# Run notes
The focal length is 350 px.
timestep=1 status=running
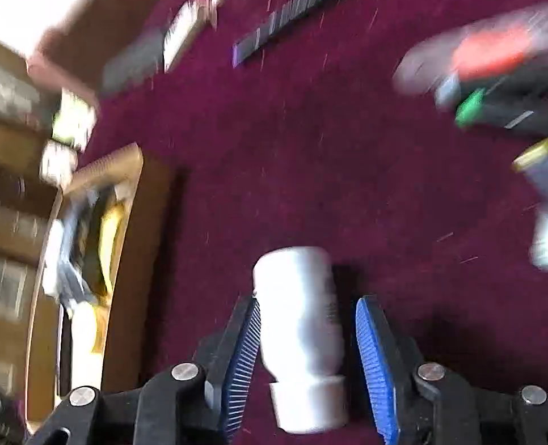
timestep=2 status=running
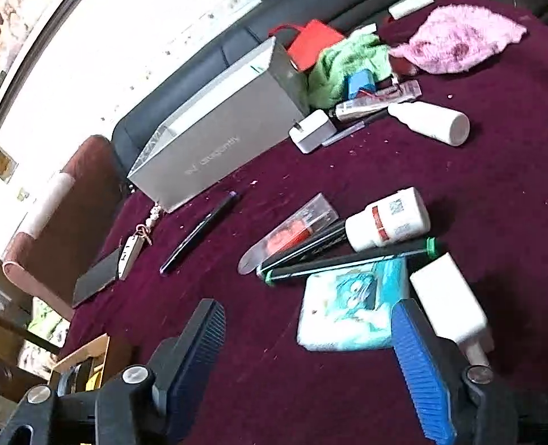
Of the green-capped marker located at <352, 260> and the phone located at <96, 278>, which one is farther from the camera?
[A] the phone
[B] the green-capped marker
[A] the phone
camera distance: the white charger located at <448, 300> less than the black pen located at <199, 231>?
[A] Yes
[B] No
[A] Yes
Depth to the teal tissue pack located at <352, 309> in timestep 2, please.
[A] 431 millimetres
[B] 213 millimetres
[B] 213 millimetres
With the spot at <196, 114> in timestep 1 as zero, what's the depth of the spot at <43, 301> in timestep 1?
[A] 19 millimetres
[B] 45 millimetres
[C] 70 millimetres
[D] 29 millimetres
[B] 45 millimetres
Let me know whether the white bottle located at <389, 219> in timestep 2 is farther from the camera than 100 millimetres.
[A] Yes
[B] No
[A] Yes
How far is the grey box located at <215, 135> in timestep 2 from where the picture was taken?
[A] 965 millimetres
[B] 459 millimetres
[B] 459 millimetres
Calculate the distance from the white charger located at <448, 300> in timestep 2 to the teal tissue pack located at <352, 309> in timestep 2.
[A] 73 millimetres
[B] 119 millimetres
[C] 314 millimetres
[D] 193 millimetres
[A] 73 millimetres
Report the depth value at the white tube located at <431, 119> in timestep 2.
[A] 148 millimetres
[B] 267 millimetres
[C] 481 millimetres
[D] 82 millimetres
[B] 267 millimetres
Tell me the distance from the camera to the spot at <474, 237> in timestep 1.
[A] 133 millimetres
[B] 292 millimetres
[A] 133 millimetres
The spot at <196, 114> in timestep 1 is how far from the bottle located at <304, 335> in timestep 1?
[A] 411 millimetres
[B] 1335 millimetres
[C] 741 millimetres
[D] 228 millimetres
[D] 228 millimetres
